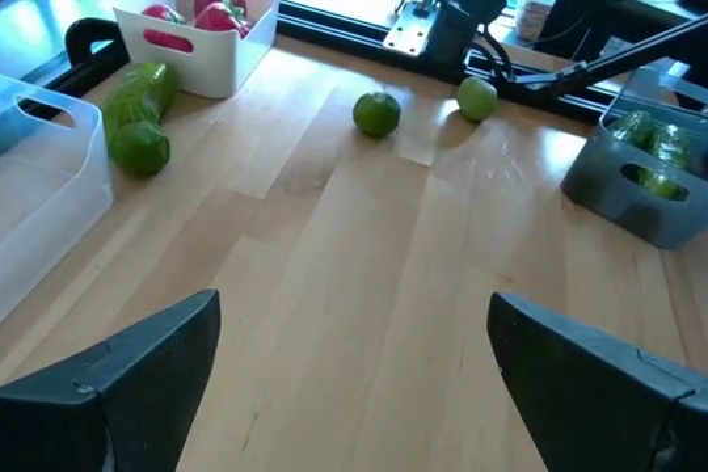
Is the green fruit at pixel (378, 110) inside 0.7 meters of the manipulator's finger tips?
Yes
Is the white basket at pixel (214, 67) inside 0.5 meters of the manipulator's finger tips?
Yes
